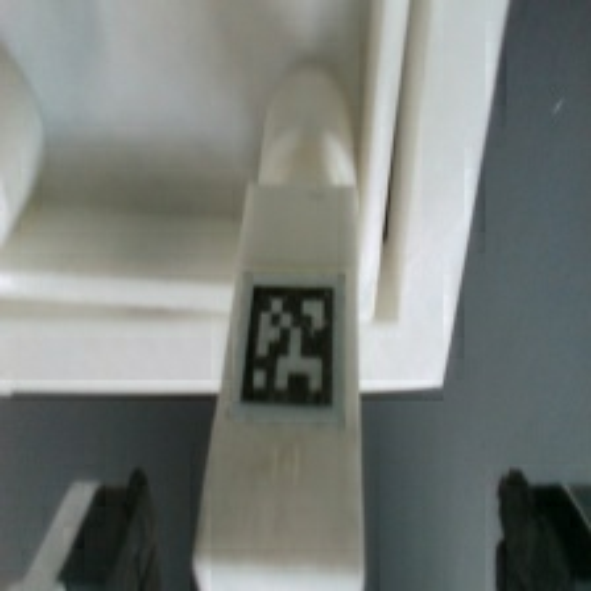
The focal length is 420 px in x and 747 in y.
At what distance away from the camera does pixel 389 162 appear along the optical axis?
0.423 feet

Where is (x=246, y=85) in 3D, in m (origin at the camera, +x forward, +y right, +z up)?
(0.149, -0.019, 0.041)

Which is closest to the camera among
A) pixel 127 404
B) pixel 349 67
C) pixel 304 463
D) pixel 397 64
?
pixel 304 463

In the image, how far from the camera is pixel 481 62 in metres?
0.12

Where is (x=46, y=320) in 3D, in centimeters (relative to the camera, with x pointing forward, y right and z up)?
(14.9, -9.1, -0.6)

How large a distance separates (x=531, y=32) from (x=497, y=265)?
0.05 metres

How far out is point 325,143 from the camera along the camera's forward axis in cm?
12.8

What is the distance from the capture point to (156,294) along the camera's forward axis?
14.5 cm

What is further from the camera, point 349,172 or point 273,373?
point 349,172

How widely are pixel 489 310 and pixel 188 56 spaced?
13.7cm

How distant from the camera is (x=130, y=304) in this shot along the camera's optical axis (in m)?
0.15

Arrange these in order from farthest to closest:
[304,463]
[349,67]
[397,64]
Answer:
[349,67] → [397,64] → [304,463]

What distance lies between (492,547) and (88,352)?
0.710ft

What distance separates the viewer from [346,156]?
13.2 centimetres

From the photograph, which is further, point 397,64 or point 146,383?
point 146,383

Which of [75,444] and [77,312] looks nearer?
[77,312]

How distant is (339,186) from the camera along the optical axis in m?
0.11

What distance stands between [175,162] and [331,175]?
67 mm

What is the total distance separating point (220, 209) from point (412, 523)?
146 millimetres

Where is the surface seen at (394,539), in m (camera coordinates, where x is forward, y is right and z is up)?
(0.236, 0.053, -0.079)

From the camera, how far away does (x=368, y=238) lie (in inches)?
5.41

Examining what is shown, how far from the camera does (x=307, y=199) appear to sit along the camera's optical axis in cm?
11.3

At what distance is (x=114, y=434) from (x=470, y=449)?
7.08 inches
